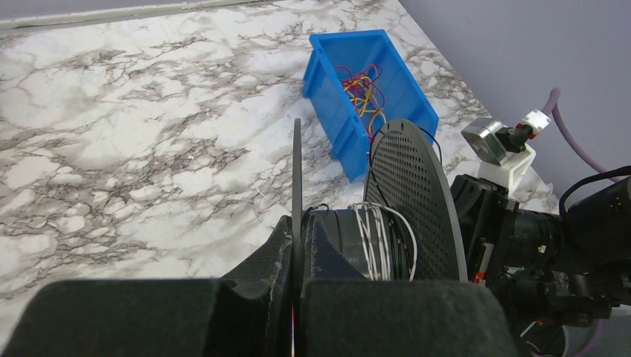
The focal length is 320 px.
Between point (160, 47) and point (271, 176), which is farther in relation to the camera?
point (160, 47)

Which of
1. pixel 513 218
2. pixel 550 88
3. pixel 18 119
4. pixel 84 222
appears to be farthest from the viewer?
pixel 550 88

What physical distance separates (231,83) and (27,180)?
328 millimetres

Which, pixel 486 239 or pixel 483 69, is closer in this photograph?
pixel 486 239

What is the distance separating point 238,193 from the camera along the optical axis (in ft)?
1.621

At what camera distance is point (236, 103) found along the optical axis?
56.3cm

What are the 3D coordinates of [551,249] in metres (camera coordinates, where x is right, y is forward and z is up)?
(0.217, 0.296, -0.063)

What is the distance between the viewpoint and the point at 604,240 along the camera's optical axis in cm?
26.4

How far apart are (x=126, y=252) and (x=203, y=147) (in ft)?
0.613

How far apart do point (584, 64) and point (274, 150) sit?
60.3cm

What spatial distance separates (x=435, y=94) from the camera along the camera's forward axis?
2.364 feet

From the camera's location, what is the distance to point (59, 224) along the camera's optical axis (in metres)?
0.410

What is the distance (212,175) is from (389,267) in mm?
385

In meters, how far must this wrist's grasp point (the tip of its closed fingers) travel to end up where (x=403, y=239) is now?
0.061

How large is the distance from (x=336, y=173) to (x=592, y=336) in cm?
53.0

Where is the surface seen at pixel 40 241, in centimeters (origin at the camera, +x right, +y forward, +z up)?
(-34.6, 39.6, -7.4)

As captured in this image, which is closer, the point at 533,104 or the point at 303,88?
the point at 303,88

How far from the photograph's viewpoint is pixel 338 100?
507mm

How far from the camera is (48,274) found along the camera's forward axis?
0.384m

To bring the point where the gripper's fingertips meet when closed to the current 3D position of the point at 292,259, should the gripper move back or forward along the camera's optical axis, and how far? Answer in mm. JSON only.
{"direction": "back", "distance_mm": 52}

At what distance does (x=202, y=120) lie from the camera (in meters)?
0.532

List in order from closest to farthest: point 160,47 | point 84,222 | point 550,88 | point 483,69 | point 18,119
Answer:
1. point 84,222
2. point 18,119
3. point 160,47
4. point 550,88
5. point 483,69

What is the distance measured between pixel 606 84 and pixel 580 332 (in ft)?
1.473

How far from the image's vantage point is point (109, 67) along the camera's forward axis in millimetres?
526

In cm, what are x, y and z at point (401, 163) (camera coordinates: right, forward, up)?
(4.9, 18.9, 1.1)

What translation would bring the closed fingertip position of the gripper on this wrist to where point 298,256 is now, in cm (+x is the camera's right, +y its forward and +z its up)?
(0.1, -5.0, -0.4)

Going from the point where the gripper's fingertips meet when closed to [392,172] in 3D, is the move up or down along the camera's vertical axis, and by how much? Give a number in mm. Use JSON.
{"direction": "up", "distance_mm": 25}
